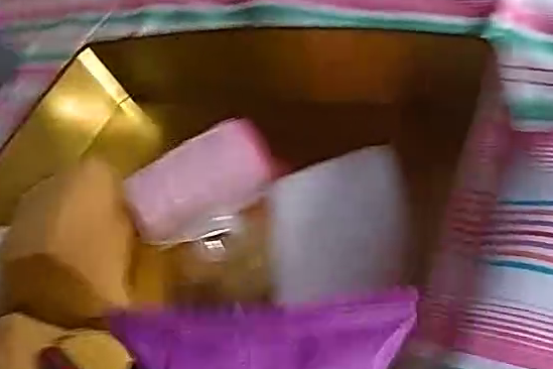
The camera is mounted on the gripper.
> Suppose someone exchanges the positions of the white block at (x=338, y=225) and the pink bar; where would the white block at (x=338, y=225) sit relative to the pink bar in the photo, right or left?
Left.
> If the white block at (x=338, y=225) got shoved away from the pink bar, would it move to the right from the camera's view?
Yes.
